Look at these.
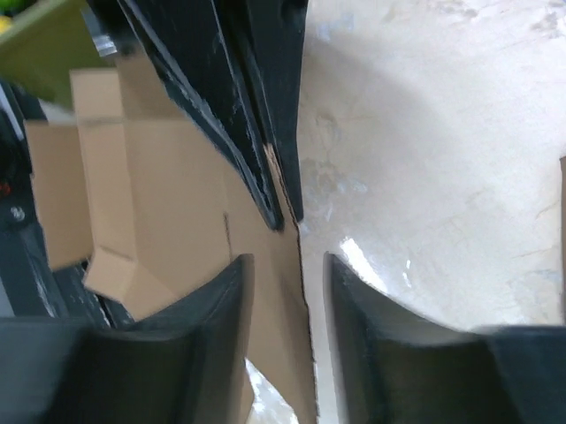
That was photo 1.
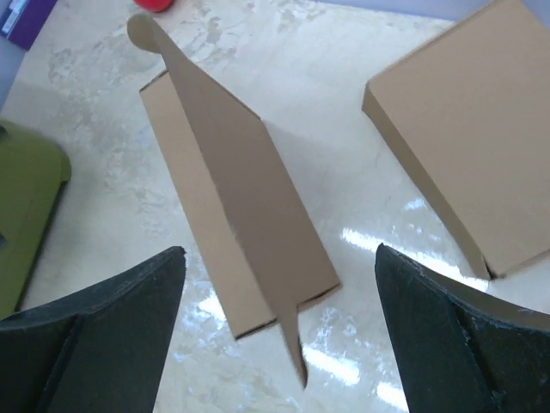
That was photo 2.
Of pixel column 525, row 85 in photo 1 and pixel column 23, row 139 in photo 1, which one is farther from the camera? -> Pixel column 23, row 139 in photo 1 is more distant.
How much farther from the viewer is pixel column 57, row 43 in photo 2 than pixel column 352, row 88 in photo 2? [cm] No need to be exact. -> Roughly 17 cm.
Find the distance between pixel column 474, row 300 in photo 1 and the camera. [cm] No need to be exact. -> 41 cm or so.
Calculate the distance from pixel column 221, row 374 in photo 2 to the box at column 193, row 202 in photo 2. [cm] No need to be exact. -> Just about 28 cm.
